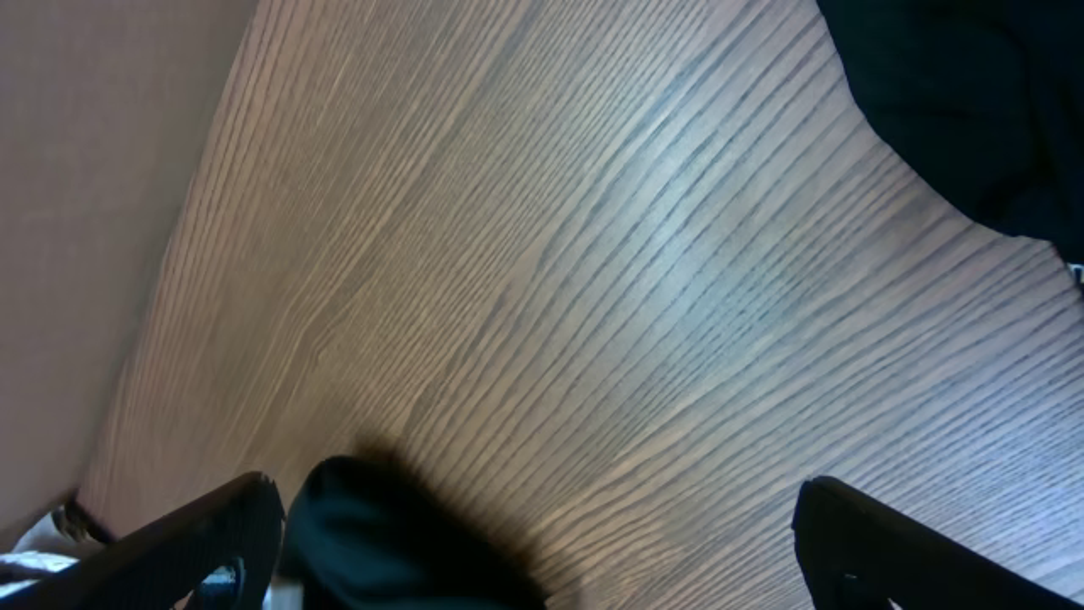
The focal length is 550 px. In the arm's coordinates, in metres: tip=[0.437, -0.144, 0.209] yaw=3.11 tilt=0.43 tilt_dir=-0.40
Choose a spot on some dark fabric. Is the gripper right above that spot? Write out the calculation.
Dark fabric: at (966, 66)
Going straight down, the gripper lands at: (701, 265)
Offset right in the picture ≈ 0.096 m
Offset up in the picture ≈ 0.090 m
Picture right, in the arm's axes = (cos(yaw), sin(yaw)) = (cos(3.11), sin(3.11)) = (-1.000, 0.032)
Picture up, in the arm's axes = (-sin(yaw), cos(yaw)) = (-0.032, -1.000)
Move = offset right · picture right + offset up · picture up = 0.096 · (-1.000, 0.032) + 0.090 · (-0.032, -1.000) = (-0.099, -0.087) m
New position = tip + move = (0.437, -0.144) + (-0.099, -0.087) = (0.338, -0.231) m
Length of the move = √((-0.099)² + (-0.087)²) = 0.132 m
Lined up (within 0.02 m)? 0.132 ≥ 0.02, so no
